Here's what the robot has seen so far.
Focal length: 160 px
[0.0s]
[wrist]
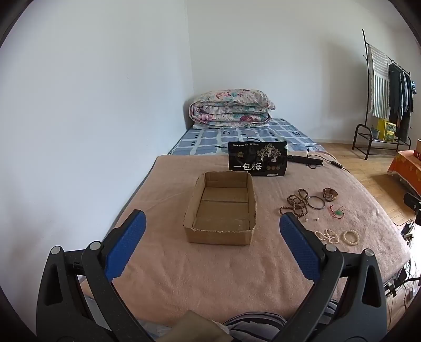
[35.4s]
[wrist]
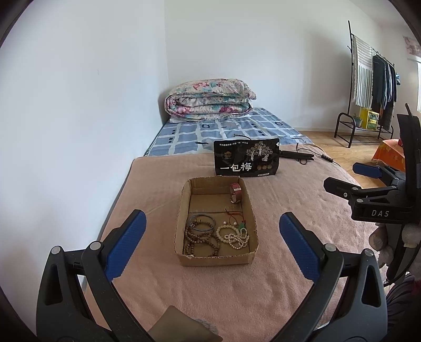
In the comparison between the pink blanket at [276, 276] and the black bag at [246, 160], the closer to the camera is the pink blanket.
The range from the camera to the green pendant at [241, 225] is 39.9 cm.
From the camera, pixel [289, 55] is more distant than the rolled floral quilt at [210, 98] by 19.3 cm.
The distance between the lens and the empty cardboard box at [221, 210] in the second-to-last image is 47.7 cm.
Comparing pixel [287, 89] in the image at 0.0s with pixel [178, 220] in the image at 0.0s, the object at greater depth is pixel [287, 89] in the image at 0.0s.
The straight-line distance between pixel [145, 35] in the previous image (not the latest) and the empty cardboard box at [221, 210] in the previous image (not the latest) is 86.1 cm.
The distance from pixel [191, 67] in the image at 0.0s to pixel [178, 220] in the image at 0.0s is 170.5 cm.
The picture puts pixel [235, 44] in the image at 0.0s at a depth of 142.5 cm.
